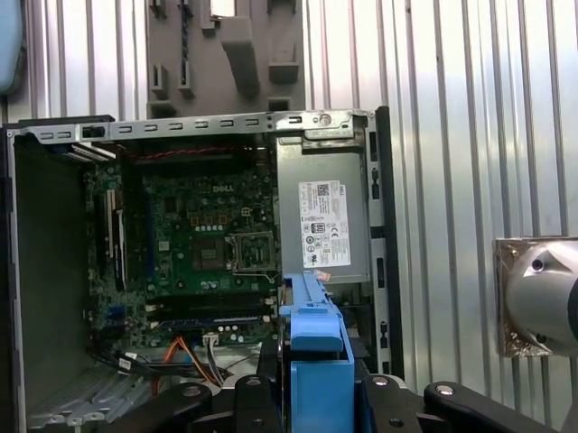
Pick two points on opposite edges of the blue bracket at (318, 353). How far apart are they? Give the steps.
Actual span ≈ 2.1 cm
Edges: (292, 356), (351, 350)
Span in the image = √((351 − 292)² + (356 − 350)²) = 59 px
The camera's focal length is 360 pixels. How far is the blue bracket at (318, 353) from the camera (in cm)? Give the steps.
Distance = focal length × actual span / span in the image = 360 × 2.1 / 59 = 12.8 cm
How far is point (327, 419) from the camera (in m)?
0.118
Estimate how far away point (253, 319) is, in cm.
44.9
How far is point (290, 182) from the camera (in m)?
0.326
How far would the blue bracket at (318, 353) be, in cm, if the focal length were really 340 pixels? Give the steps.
Distance = focal length × actual span / span in the image = 340 × 2.1 / 59 = 12.1 cm
